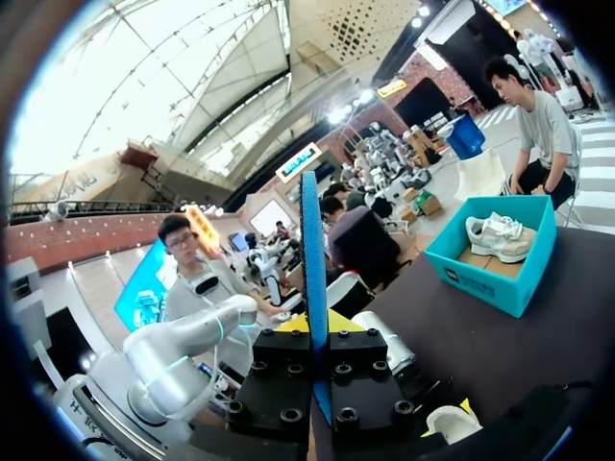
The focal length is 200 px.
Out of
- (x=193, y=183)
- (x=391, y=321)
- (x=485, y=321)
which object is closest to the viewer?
(x=485, y=321)

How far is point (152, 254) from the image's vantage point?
1082 mm

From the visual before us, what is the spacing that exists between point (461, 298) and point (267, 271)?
3.04 meters

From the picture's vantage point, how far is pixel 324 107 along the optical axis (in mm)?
6294

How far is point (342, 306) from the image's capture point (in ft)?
4.56

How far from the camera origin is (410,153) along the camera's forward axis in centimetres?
436.5

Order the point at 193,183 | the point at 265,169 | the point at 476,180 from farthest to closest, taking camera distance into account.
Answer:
the point at 265,169 > the point at 193,183 > the point at 476,180

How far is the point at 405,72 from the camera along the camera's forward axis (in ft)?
15.17

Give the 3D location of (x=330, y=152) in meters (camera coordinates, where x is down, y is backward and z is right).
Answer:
(-3.108, -7.023, 0.337)

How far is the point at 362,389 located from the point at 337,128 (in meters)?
7.65

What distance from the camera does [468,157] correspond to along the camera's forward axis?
2.21 metres

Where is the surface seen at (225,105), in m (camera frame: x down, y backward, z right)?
(-3.880, -4.565, -2.826)

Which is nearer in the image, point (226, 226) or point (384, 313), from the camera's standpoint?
point (384, 313)

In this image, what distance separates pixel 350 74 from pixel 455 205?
5843mm

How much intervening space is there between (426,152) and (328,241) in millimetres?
4166

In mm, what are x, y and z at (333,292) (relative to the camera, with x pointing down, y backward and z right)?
(378, -1323, 87)

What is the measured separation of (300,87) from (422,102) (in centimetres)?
410.2

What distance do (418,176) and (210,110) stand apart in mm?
5726

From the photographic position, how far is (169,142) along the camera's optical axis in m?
4.00

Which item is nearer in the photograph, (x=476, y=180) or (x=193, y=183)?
(x=476, y=180)

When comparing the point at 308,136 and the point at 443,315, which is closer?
the point at 443,315

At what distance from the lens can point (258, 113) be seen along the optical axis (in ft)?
18.95

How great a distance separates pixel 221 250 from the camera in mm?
4548
